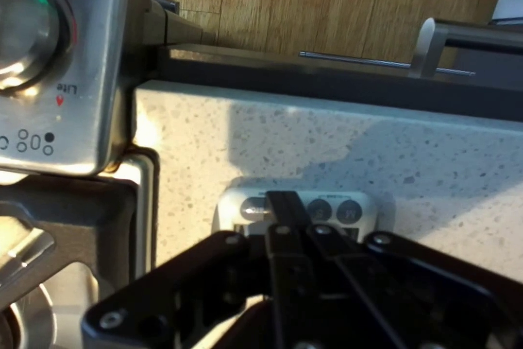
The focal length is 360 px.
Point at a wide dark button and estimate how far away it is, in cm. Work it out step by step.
Location: (349, 213)
Edges: (337, 218), (360, 206)
Span in pixels = sqrt((360 - 337)^2 + (218 - 206)^2) = 26 px
Physical span: about 1.3 cm
Depth = focal length * physical span / span in pixels = 360 * 1.3 / 26 = 18.0 cm
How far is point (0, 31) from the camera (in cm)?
13.8
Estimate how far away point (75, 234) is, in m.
0.153
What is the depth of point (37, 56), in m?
0.143
